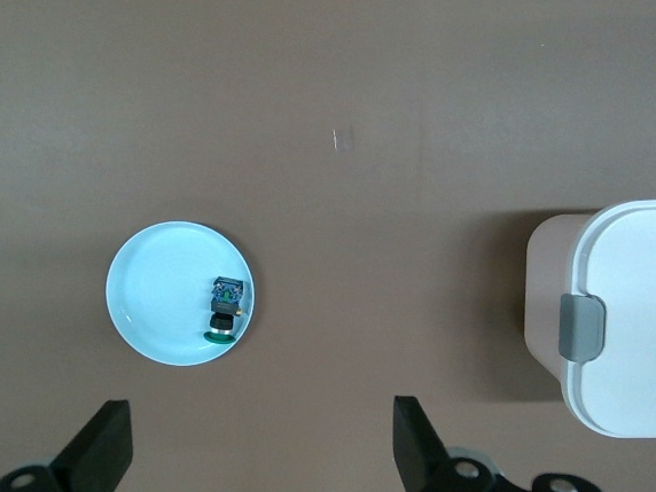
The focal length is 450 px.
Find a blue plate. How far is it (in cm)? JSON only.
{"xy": [163, 273], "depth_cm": 56.4}
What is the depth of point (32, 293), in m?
0.57
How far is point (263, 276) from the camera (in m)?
0.57
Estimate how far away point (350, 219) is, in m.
0.56
